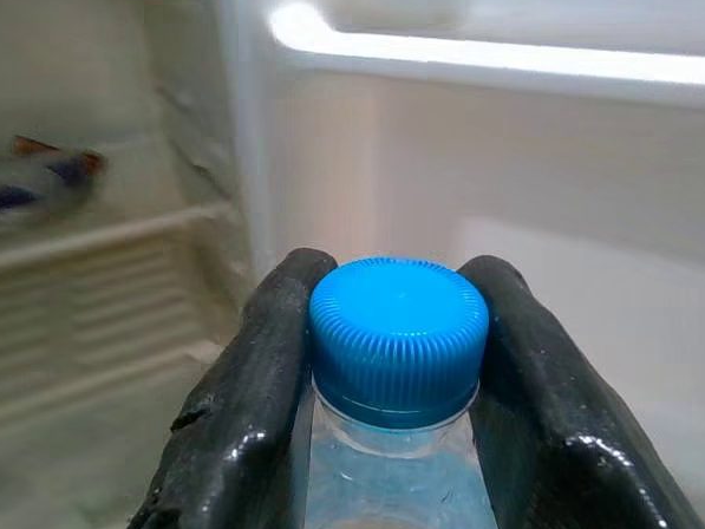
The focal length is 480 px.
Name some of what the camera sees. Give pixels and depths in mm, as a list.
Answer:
- blue cap [399, 341]: 69 mm

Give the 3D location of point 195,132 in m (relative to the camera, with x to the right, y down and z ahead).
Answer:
(-0.156, -0.131, 0.476)

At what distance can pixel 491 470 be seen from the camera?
75 millimetres

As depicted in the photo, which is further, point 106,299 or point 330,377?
point 106,299

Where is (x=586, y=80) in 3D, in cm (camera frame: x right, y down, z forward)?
(7.4, -5.8, 15.0)

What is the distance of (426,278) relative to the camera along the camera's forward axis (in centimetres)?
8.5

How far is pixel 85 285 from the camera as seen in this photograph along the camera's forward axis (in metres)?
0.606

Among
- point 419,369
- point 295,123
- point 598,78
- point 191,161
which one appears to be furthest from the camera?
point 191,161

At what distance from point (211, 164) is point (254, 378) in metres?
0.432

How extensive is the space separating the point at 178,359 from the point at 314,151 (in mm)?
368

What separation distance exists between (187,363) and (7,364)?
0.600ft

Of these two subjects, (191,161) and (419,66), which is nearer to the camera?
(419,66)

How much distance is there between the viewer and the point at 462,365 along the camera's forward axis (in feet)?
0.235

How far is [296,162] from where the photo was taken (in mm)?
232

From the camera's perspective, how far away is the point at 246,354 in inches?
2.64

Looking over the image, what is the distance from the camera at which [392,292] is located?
8.1 centimetres

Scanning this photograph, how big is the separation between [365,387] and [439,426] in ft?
0.048

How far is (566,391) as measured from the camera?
6.1 centimetres
